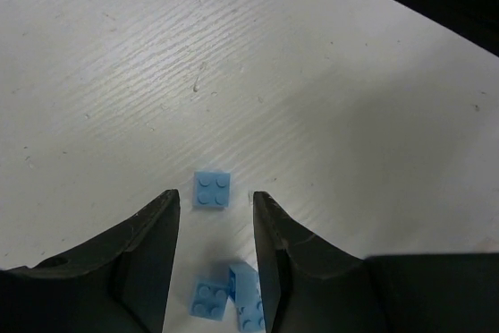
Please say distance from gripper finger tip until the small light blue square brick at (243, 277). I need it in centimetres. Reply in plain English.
Close to 4 cm.
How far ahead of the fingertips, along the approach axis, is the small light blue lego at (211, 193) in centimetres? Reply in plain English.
Still 1 cm.
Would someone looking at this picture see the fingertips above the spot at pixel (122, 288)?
Yes.
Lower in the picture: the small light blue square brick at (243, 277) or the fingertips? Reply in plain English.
In the picture, the small light blue square brick at (243, 277) appears lower than the fingertips.
